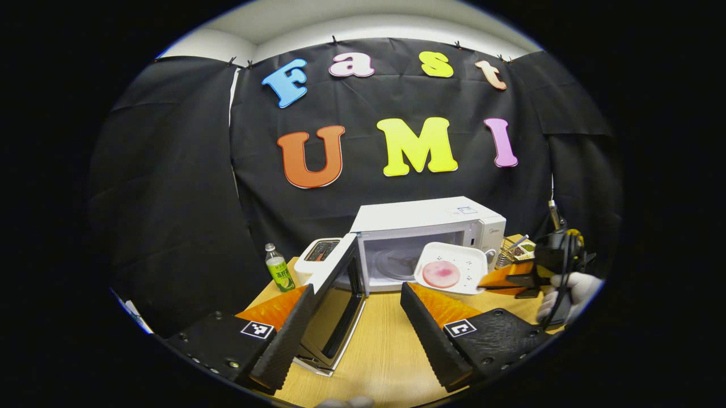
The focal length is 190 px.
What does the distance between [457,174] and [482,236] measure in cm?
43.3

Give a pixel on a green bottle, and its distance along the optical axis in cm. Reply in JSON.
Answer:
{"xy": [279, 267], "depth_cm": 44.3}

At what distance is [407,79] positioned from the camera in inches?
24.66

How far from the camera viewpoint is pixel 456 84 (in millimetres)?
608

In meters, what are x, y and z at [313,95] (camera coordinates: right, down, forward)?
(-0.218, -0.567, 0.655)

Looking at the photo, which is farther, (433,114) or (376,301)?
(433,114)

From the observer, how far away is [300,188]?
71.9 cm

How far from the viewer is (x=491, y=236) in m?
0.351

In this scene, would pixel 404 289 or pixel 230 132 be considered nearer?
pixel 404 289

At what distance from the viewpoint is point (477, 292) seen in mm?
238

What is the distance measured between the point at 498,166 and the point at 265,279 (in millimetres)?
1298

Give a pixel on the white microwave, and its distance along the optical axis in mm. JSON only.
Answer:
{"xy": [431, 224], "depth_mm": 385}

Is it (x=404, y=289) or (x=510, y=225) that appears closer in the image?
(x=404, y=289)

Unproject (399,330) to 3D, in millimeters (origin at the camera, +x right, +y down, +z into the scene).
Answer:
(84, 323, 315)

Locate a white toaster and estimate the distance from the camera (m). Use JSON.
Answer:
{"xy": [317, 255], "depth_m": 0.458}

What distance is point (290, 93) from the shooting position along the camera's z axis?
64.4 centimetres

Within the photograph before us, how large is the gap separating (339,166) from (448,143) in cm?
48.4

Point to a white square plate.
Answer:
[454, 260]

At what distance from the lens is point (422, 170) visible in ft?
2.327

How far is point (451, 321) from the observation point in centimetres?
7.3

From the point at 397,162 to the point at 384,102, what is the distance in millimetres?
318
